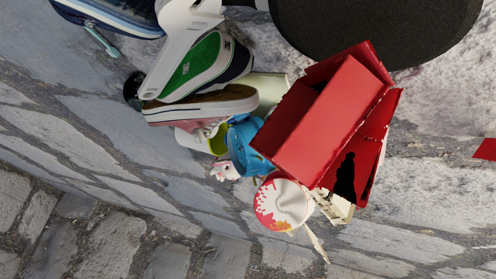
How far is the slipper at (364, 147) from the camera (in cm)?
63.8
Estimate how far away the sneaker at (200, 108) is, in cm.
64.2
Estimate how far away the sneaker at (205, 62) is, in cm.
59.1
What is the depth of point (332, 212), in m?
0.667
